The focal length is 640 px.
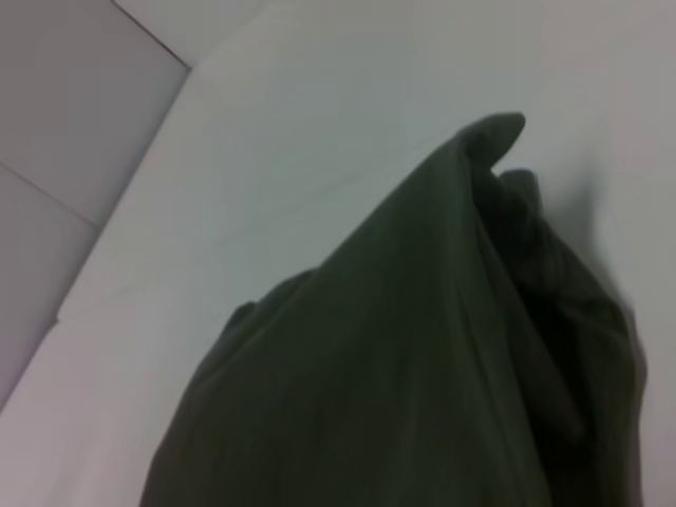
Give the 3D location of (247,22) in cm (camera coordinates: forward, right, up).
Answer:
(112.5, -16.8, 40.7)

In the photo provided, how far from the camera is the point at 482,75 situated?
0.456 m

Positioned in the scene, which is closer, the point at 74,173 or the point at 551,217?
the point at 551,217

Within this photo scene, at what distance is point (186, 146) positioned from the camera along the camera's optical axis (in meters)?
0.959

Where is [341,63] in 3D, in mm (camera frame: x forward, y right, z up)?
(678, -2, 202)

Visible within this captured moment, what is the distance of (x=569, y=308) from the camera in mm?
267

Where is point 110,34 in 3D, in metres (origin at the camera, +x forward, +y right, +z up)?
(1.137, -0.411, 0.389)

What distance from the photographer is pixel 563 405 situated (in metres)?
0.242

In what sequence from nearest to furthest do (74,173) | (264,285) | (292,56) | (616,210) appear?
(616,210), (264,285), (292,56), (74,173)

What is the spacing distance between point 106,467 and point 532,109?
16.77 inches

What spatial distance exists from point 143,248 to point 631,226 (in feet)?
2.140

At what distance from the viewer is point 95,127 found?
3.524ft

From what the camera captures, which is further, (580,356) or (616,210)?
(616,210)

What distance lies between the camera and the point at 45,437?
672mm

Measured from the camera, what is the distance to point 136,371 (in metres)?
0.599

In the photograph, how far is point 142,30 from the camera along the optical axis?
118.6 centimetres

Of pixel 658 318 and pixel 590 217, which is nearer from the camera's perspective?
pixel 658 318

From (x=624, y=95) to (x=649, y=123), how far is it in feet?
0.098

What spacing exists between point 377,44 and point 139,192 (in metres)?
0.520

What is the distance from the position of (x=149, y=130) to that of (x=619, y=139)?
97.2 centimetres

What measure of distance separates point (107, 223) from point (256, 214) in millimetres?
521

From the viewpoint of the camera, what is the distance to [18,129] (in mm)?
977

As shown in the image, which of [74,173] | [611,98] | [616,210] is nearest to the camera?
[616,210]
